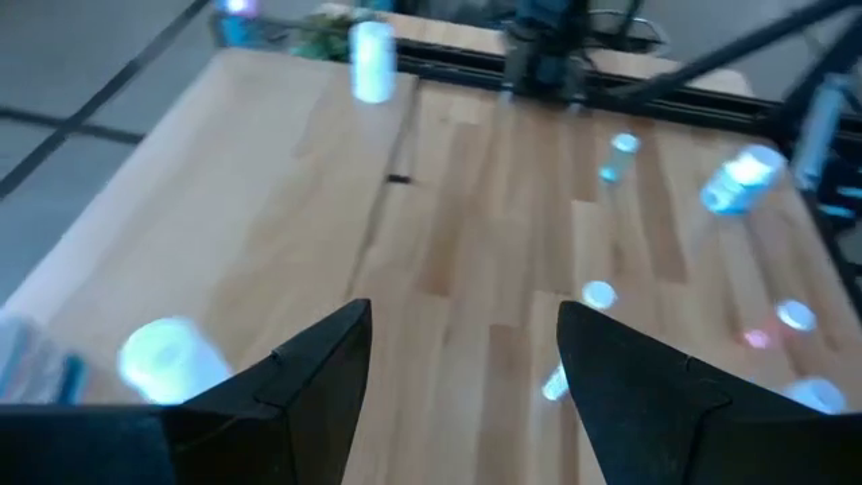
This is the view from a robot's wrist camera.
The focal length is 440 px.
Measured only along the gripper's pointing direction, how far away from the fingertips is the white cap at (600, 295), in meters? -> 0.262
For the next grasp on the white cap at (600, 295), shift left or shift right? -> right
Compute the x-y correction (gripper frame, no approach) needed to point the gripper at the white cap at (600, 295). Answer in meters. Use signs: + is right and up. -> [0.140, -0.122]
